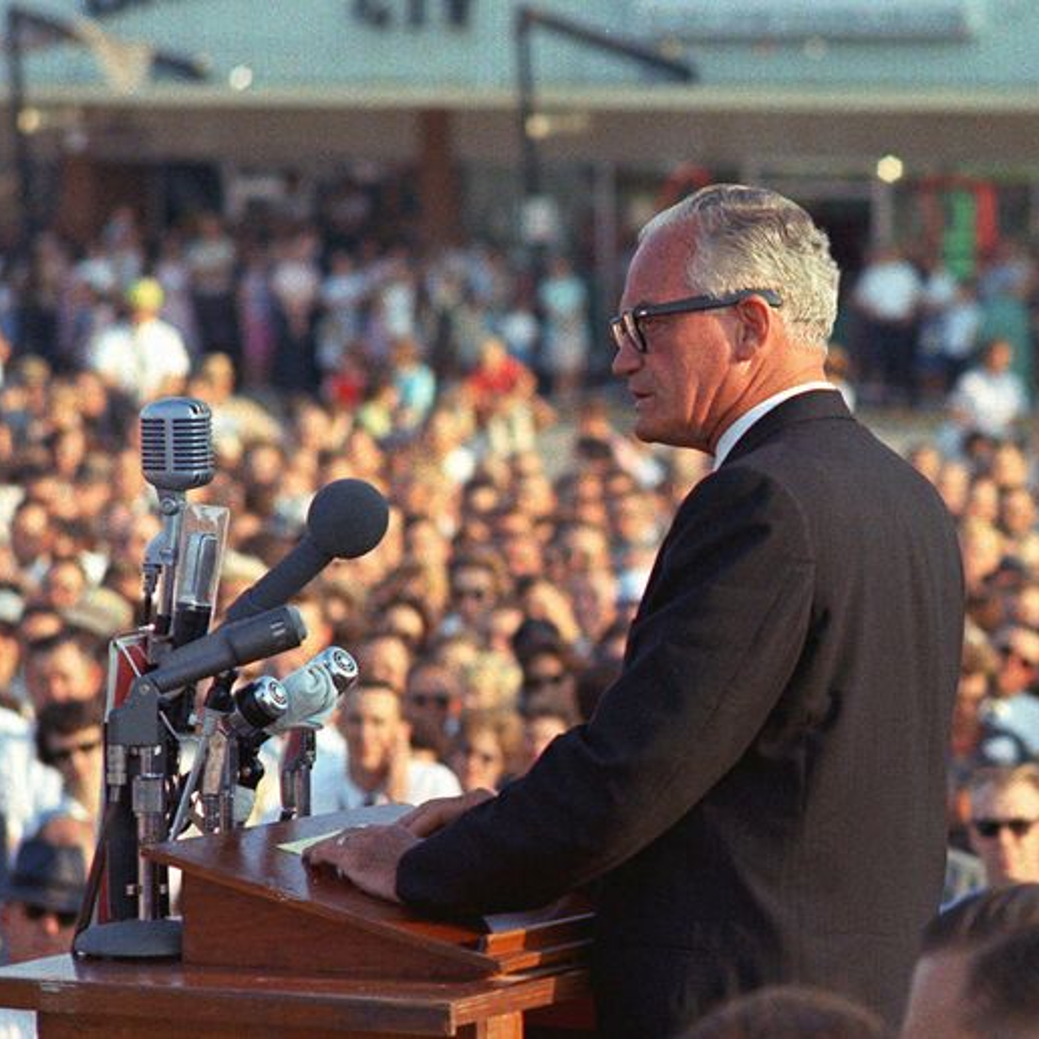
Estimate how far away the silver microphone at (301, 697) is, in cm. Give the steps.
Opposite edges: (228, 722), (358, 666)
Real size parallel to the image plane ≈ 16.3 cm
Size in the image = sqrt((358 - 228)^2 + (722 - 666)^2) = 142 px
Focal length ≈ 5790 px
Depth = focal length * real size / size in the image = 5790 * 16.3 / 142 = 664.6 cm
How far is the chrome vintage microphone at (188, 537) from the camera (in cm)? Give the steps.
Opposite edges: (180, 396), (186, 644)
Real size parallel to the image plane ≈ 29.4 cm
Size in the image = sqrt((186 - 180)^2 + (644 - 396)^2) = 248 px
Depth = focal length * real size / size in the image = 5790 * 29.4 / 248 = 686.4 cm
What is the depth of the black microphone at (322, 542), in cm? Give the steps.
Opposite edges: (224, 615), (390, 511)
Real size parallel to the image plane ≈ 23.7 cm
Size in the image = sqrt((390 - 224)^2 + (615 - 511)^2) = 196 px
Depth = focal length * real size / size in the image = 5790 * 23.7 / 196 = 700.1 cm
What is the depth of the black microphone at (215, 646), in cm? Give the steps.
Opposite edges: (142, 680), (303, 621)
Real size parallel to the image plane ≈ 19.5 cm
Size in the image = sqrt((303 - 142)^2 + (680 - 621)^2) = 171 px
Depth = focal length * real size / size in the image = 5790 * 19.5 / 171 = 660.3 cm
